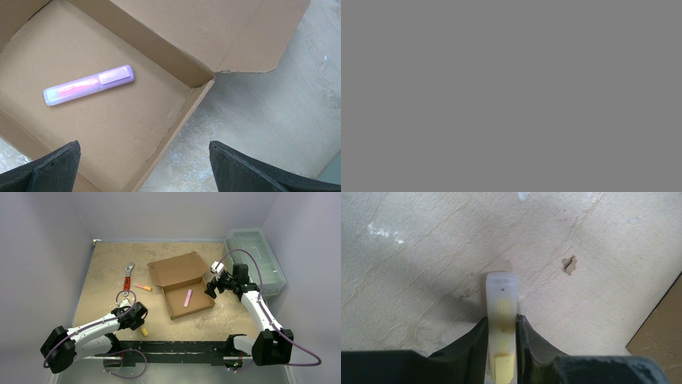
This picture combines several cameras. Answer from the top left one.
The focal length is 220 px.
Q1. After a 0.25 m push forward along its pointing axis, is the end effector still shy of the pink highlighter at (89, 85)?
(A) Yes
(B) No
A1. B

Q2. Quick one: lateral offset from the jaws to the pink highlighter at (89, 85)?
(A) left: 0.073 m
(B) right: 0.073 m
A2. A

